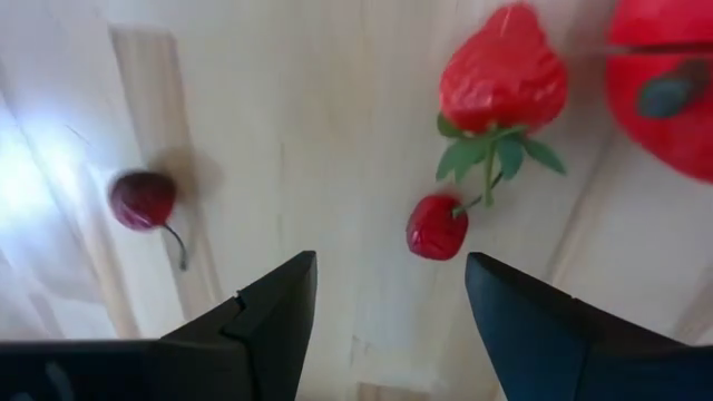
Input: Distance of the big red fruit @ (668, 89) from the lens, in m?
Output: It's roughly 0.069 m from the lens.
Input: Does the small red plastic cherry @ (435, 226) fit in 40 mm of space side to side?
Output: yes
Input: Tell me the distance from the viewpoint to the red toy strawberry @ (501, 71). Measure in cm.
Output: It's about 8.5 cm away.
